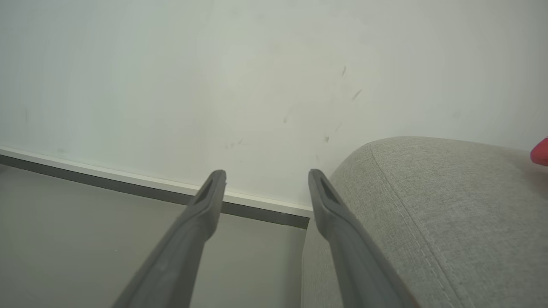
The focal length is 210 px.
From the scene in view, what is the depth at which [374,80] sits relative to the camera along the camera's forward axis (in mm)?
353

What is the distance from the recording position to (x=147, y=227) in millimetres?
481

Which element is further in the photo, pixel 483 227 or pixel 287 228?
pixel 287 228

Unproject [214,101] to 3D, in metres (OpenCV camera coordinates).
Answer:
(-0.121, -0.136, 0.411)

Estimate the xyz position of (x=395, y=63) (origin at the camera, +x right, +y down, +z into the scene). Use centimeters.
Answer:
(19.5, -17.5, 33.6)

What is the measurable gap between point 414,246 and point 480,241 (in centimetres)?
3.4

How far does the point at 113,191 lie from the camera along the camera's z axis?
552 millimetres

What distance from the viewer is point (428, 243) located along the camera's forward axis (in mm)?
124

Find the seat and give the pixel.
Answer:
[427,214]

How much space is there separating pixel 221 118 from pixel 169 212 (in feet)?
0.935

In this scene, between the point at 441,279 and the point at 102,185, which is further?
the point at 102,185

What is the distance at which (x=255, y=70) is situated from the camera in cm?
37.2

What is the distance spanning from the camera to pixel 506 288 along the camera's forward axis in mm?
90

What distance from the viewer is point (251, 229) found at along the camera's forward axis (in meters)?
0.513

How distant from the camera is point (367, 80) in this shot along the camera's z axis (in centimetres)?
35.5

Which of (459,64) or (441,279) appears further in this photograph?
(459,64)

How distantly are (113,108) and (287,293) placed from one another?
53.4 centimetres

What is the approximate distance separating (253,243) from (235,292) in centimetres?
11.6
